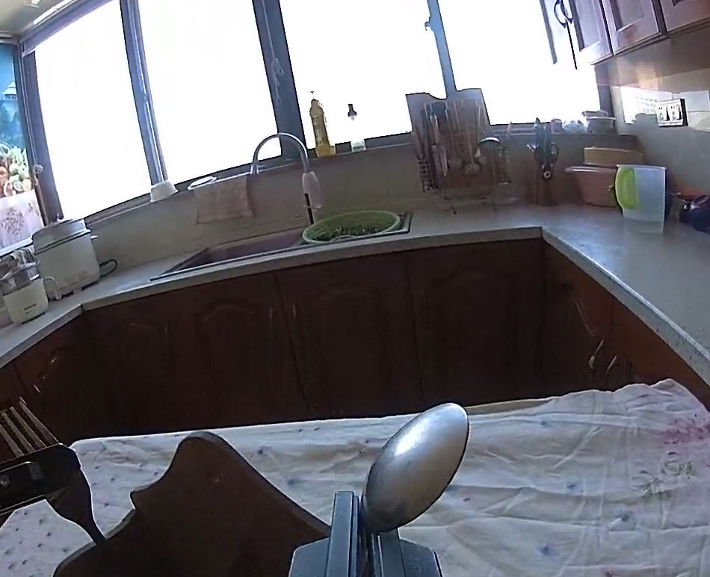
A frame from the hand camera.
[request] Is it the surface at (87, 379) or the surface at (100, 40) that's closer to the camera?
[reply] surface at (87, 379)
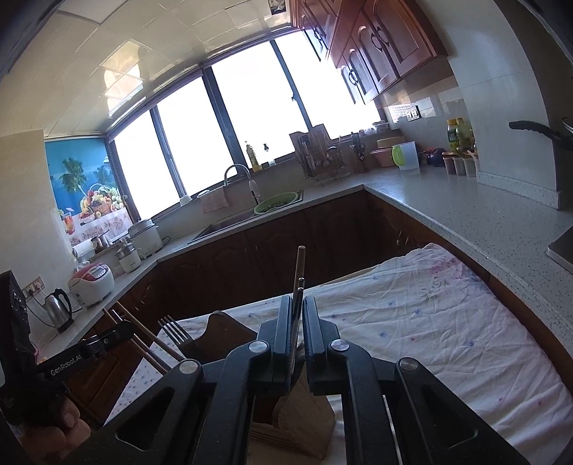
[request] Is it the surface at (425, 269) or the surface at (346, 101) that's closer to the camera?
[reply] surface at (425, 269)
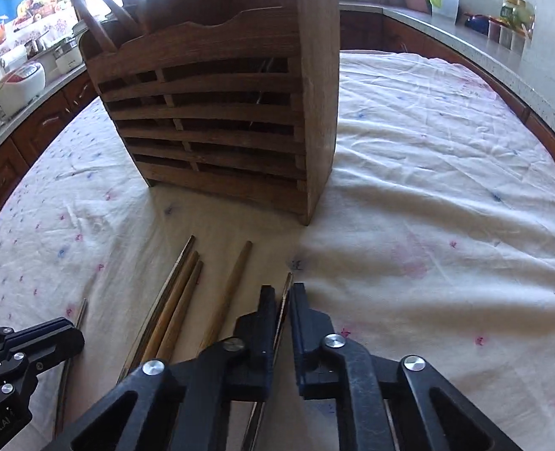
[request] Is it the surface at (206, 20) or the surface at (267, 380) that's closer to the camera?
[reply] surface at (267, 380)
